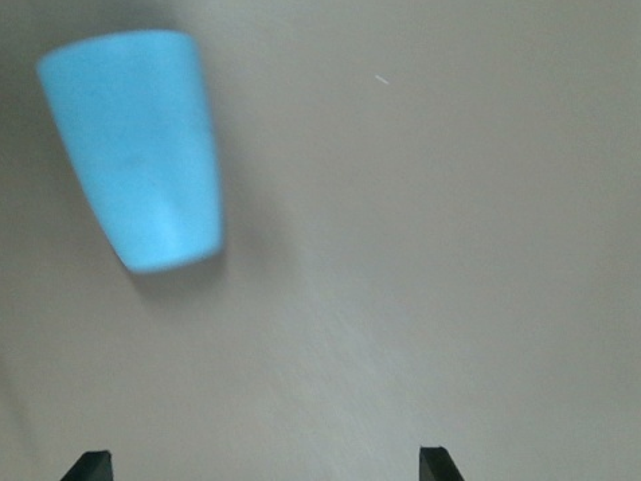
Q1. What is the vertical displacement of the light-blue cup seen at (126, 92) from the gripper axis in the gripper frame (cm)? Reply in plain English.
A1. In the gripper's frame, the light-blue cup seen at (126, 92) sits relative to its pointing line, up or down, at 13.0 centimeters up.

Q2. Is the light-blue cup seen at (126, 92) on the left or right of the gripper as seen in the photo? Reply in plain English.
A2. Measured against the claw, the light-blue cup seen at (126, 92) lies left.

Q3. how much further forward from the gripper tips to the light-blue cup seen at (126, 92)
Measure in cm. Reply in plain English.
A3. The forward distance from the fingertips along the approach axis to the light-blue cup seen at (126, 92) is 8.3 centimeters.

